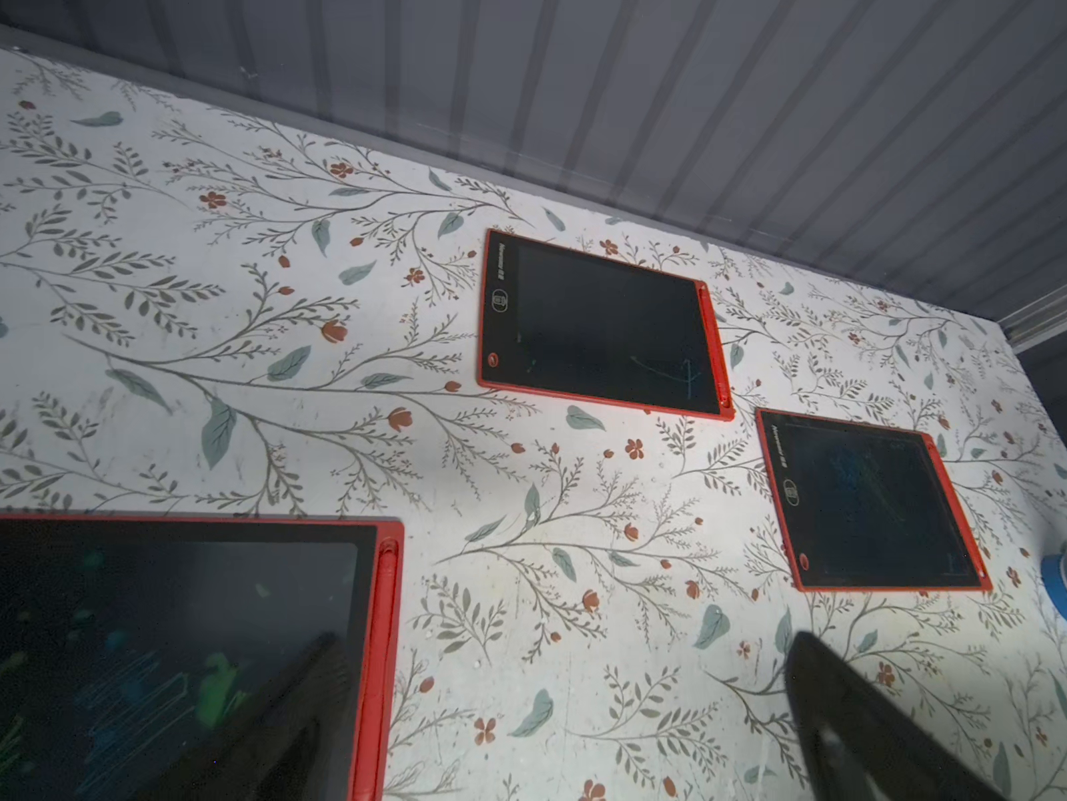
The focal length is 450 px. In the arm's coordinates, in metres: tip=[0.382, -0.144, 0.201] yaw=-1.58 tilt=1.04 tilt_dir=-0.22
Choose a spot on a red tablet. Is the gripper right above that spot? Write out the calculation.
Red tablet: pixel (593, 329)
Where the gripper would land: (455, 671)
Error right in the picture ≈ 0.086 m
Error up in the picture ≈ 0.235 m
Picture right, in the arm's axes = (cos(yaw), sin(yaw)) = (cos(-1.58), sin(-1.58)) = (-0.009, -1.000)
Picture up, in the arm's axes = (-sin(yaw), cos(yaw)) = (1.000, -0.009)
Move = error right × picture right + error up × picture up = 0.086 × (-0.009, -1.000) + 0.235 × (1.000, -0.009) = (0.234, -0.088) m
Target = tip + move = (0.382, -0.144) + (0.234, -0.088) = (0.616, -0.232) m
Distance to move = √(0.234² + (-0.088)²) = 0.250 m
Lined up (within 0.02 m)? 0.250 ≥ 0.02, so no
